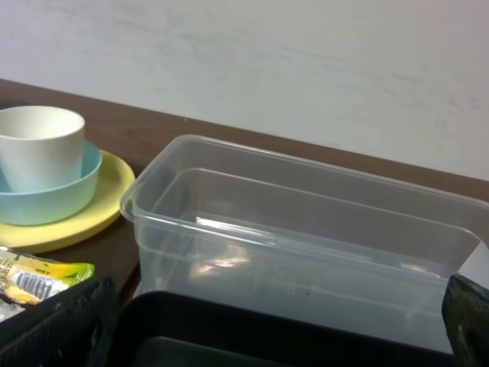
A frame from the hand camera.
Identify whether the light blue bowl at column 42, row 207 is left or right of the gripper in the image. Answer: Left!
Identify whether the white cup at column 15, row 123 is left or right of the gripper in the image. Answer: Left!
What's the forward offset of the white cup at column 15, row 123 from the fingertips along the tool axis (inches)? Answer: About 8.7 inches, forward only.
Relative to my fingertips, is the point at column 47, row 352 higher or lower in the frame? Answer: The point at column 47, row 352 is lower in the frame.
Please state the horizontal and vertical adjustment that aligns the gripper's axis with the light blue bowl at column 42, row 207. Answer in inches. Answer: Move the gripper 8.3 inches to the left and 2.8 inches down.
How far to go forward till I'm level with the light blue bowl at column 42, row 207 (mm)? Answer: About 185 millimeters.
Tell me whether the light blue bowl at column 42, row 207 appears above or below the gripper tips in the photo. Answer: In the photo, the light blue bowl at column 42, row 207 is above the gripper tips.
